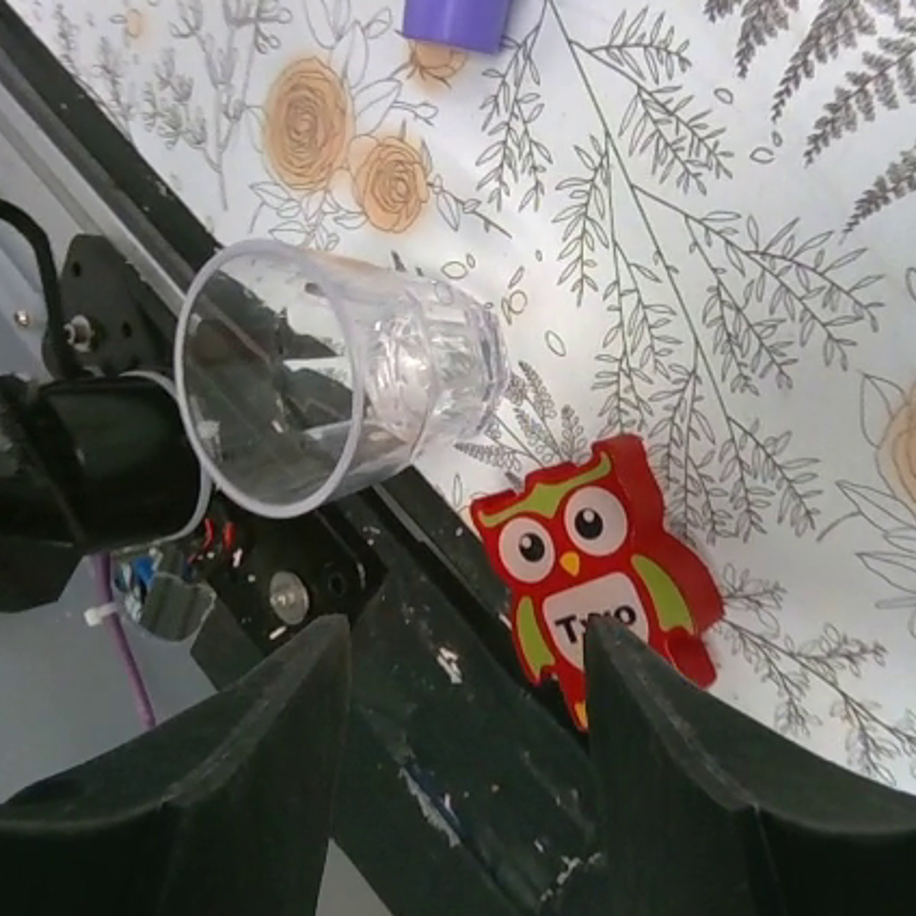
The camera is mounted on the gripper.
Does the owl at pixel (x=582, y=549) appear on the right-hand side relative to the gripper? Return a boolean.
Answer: true
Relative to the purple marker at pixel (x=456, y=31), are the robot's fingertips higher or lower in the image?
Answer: lower
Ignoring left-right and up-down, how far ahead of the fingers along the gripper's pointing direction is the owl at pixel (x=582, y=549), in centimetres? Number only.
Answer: 5.5
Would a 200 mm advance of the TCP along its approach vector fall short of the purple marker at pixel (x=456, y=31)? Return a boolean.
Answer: false
